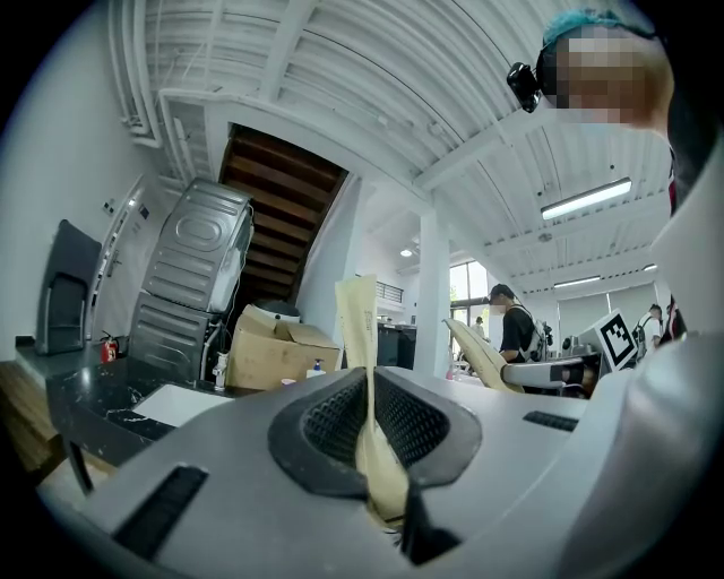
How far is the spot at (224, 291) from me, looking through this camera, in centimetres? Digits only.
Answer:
89.2
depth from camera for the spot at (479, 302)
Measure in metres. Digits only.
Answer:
4.522
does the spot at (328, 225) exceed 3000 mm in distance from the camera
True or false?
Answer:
False.
